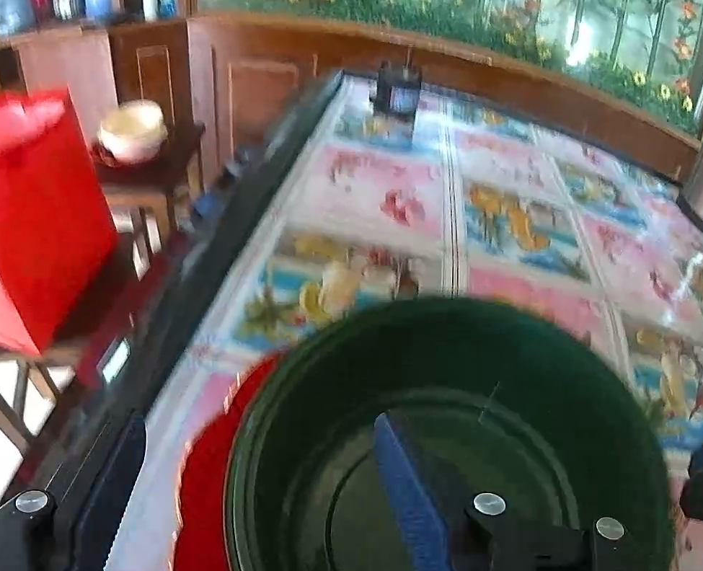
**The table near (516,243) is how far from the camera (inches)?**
about 14.9 inches

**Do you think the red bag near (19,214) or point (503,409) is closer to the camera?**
point (503,409)

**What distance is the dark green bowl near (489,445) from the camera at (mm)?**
about 188 millimeters

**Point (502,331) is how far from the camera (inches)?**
about 7.5 inches

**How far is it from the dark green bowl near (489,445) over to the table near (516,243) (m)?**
about 0.234 meters

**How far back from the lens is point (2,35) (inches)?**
about 40.5 inches

